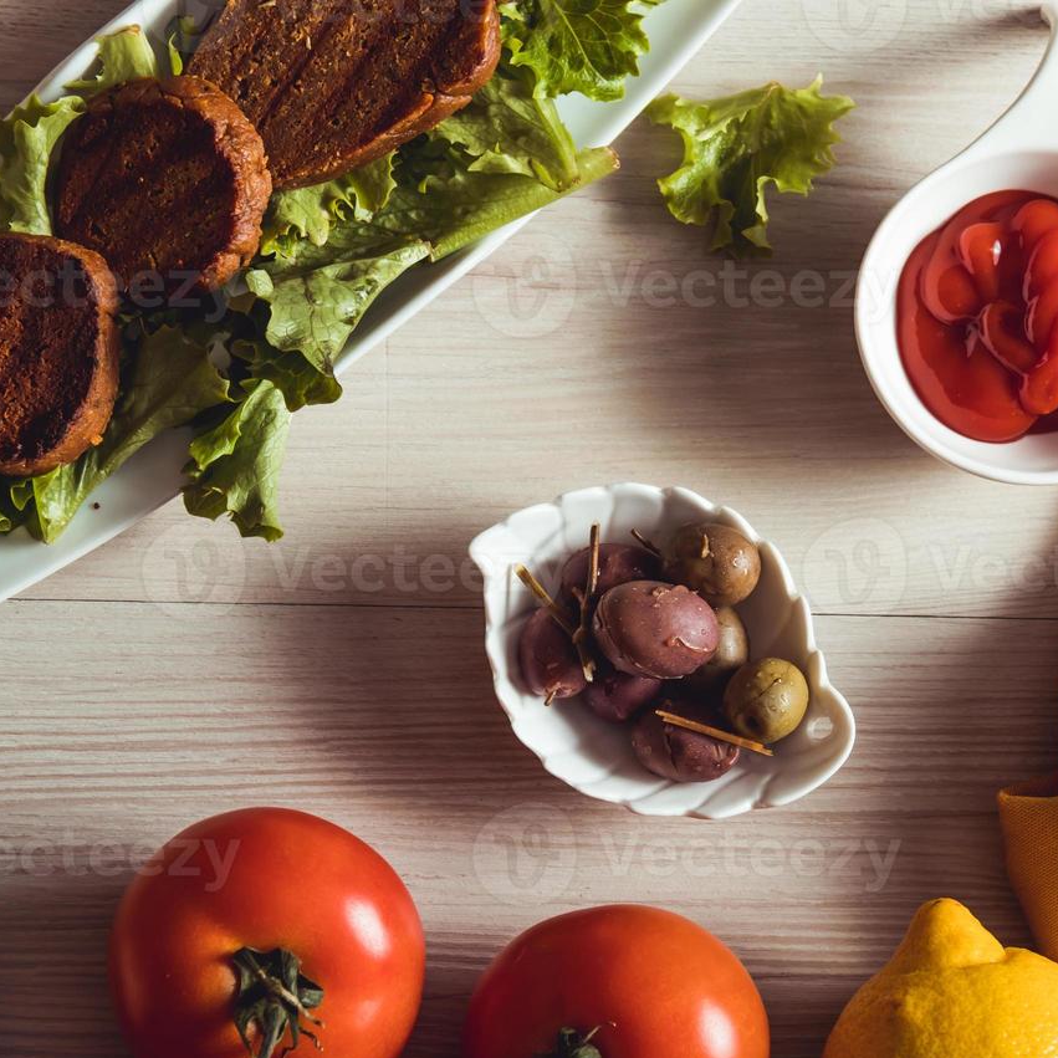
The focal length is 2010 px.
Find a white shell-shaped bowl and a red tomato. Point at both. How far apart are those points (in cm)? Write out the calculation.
White shell-shaped bowl: at (607, 742), depth ~ 46.7 cm
Red tomato: at (267, 914), depth ~ 41.7 cm
Offset across the image ~ 7.8 cm
Depth offset = 46.7 - 41.7 = 5.0 cm
Total distance = sqrt(offset across the image**2 + depth offset**2) = sqrt(7.8**2 + 5.0**2) = 9.3 cm
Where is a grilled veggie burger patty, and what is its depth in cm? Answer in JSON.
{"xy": [8, 353], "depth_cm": 44.0}
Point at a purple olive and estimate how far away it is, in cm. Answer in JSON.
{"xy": [655, 629], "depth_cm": 43.9}
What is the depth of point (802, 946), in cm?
48.5
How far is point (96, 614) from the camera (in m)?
0.478
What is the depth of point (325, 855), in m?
0.430
